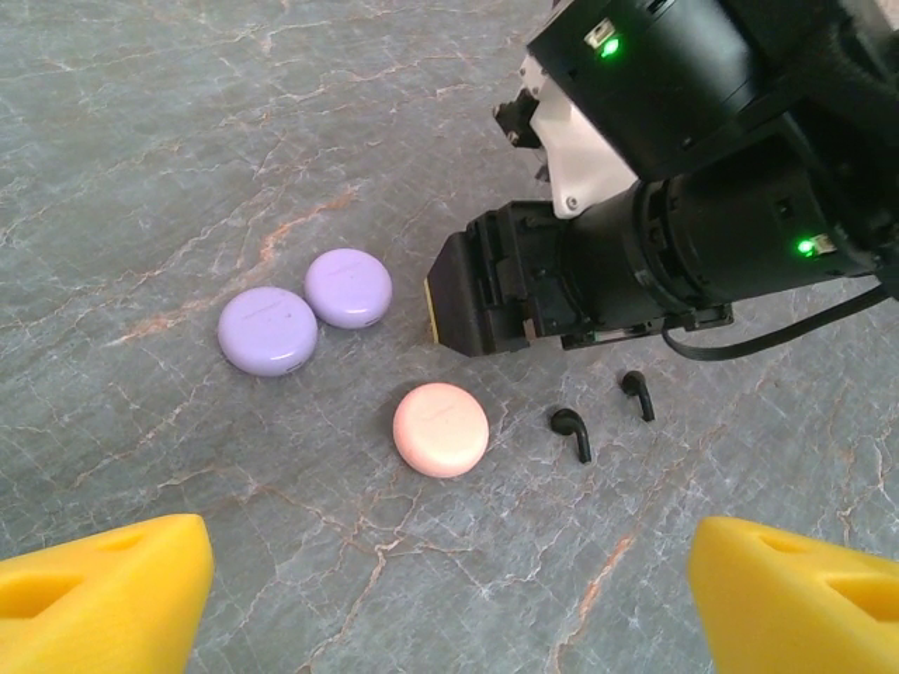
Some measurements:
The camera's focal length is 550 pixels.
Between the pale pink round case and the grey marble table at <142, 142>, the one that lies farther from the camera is the grey marble table.
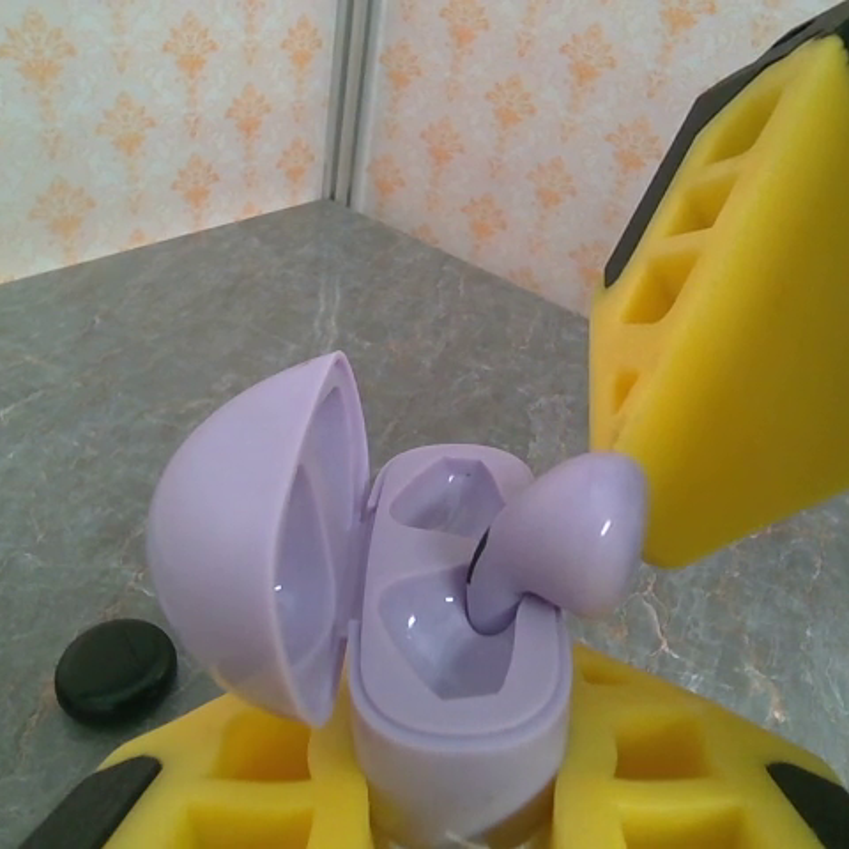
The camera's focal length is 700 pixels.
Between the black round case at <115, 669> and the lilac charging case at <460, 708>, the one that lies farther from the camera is the black round case.
